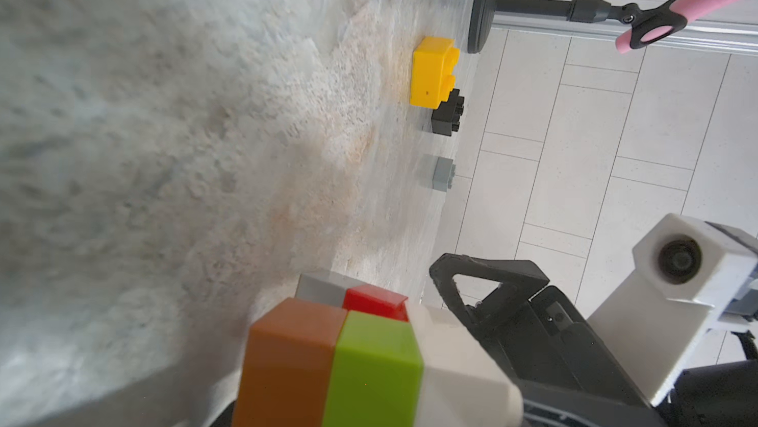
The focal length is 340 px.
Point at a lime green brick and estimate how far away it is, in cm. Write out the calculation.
Position in the image: (376, 370)
Opposite edges: (325, 404), (413, 419)
Span in the image = √((413 − 325)² + (419 − 404)²) = 89 px
True span ≈ 1.7 cm
Depth = focal length × true span ÷ span in the image = 340 × 1.7 ÷ 89 = 6.5 cm
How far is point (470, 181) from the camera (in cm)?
75.1
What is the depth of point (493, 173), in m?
0.737
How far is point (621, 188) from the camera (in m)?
0.677
